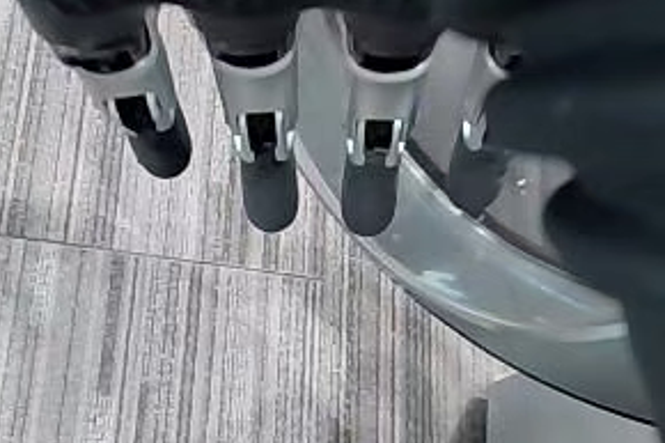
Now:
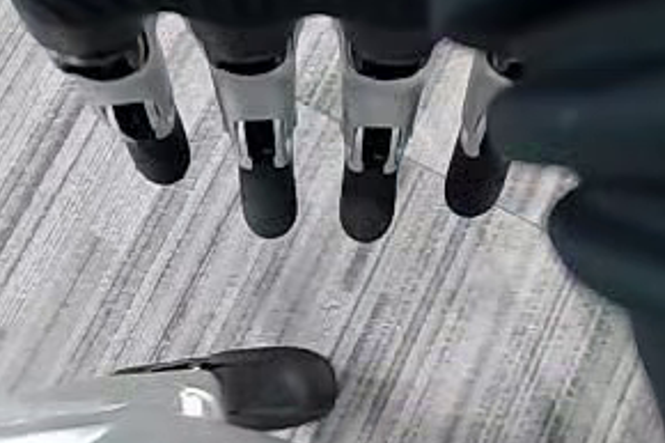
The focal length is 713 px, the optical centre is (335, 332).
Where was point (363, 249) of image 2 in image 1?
[108, 349]
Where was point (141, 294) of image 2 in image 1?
out of view
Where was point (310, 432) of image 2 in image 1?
out of view
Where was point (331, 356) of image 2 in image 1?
out of view
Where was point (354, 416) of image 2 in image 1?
out of view
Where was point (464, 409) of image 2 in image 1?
out of view
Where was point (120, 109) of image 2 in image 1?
on the gripper
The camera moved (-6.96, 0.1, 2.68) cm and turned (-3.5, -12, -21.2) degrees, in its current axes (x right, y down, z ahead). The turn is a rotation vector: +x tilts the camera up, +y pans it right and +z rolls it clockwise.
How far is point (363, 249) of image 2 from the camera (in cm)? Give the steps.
Same point in image 1: (108, 349)
Lens distortion: small
Corrected for the turn = (108, 349) rotated by (3.5, 12, 21.2) degrees = (277, 253)
Shift in x = 277 − 363 = -86 px
Pixels from centre = 277 − 335 = -58 px
Depth = (focal length × move right − pixels from centre × move ahead) / shift = (713 × (-6.96) − (-58) × 2.68) / (-86) = (-4962.48 − (-155.44)) / (-86) = -4807.04 / (-86) = 55.9 cm
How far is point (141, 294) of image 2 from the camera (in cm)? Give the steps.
Same point in image 1: out of view, so can't triangulate
Estimated depth ≈ 54.1 cm
